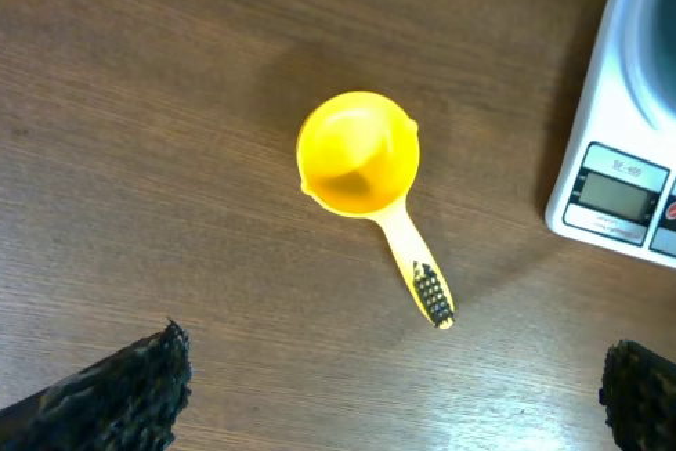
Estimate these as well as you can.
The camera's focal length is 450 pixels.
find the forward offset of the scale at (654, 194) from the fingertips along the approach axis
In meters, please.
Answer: 0.203 meters.
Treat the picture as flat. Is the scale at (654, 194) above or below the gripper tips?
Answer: Above.
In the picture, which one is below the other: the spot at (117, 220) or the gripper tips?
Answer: The gripper tips.
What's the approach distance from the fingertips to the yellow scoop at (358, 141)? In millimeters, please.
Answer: 169 millimeters.
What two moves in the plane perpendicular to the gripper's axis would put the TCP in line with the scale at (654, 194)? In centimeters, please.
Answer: 16.9 centimeters right, 5.5 centimeters down.
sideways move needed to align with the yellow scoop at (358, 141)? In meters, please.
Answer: 0.025 meters left.
